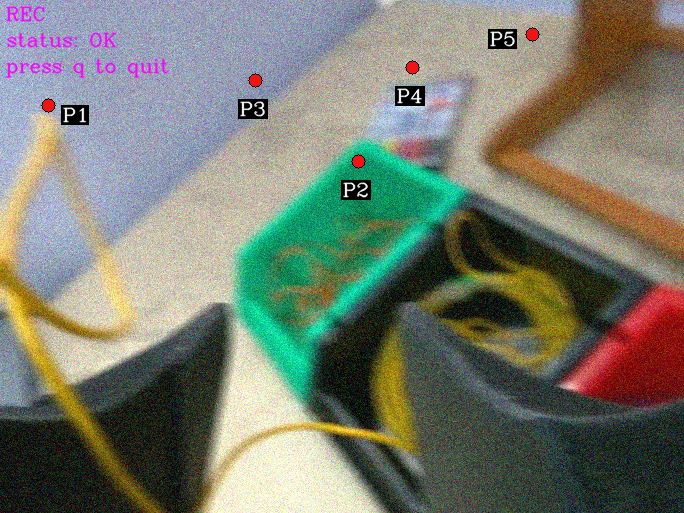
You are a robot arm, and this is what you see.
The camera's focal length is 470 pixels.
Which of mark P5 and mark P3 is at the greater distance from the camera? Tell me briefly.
Looking at mark P5 and mark P3, the one further back is mark P3.

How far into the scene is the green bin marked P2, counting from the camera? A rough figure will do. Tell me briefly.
The green bin marked P2 has a depth from the camera of 0.39m.

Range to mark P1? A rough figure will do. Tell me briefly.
From where the picture was taken, mark P1 is about 0.56m away.

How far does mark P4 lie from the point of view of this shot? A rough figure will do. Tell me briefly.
Mark P4 appears at a camera distance of 0.57m.

